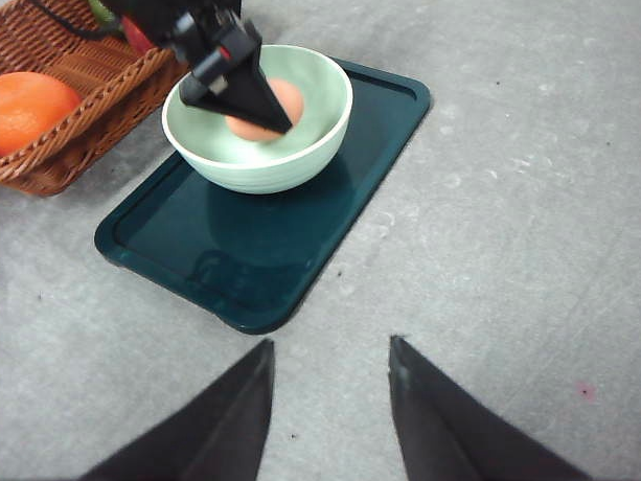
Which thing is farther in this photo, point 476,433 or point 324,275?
point 324,275

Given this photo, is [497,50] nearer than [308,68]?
No

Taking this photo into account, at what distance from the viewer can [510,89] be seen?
41.7cm

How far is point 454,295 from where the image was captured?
11.97 inches

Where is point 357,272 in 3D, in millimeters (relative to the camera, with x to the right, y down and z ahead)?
(25, 22, 320)

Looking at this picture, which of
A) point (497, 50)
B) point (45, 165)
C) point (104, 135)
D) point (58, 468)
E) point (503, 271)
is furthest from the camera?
point (497, 50)

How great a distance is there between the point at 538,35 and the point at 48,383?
50.4 centimetres

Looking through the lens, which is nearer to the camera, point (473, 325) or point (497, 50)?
point (473, 325)

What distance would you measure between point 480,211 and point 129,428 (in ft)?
0.876

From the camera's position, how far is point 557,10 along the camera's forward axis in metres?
0.482

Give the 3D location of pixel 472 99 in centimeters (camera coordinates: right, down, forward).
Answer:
(13.3, -12.3, 41.2)

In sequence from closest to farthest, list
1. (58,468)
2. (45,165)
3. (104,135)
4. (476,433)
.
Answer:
(476,433)
(58,468)
(45,165)
(104,135)

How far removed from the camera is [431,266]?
0.318m

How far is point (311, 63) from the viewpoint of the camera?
0.366m

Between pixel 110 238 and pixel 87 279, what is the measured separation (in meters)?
0.033

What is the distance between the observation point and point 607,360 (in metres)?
0.272

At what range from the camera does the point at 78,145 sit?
14.52 inches

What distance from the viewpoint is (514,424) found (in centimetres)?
25.6

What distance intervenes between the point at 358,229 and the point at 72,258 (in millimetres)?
207

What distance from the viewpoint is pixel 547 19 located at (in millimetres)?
475

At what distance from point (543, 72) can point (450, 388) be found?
41.6 centimetres

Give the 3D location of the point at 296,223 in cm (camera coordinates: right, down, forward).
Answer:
(-1.7, -1.3, 34.4)

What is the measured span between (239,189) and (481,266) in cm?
17.2
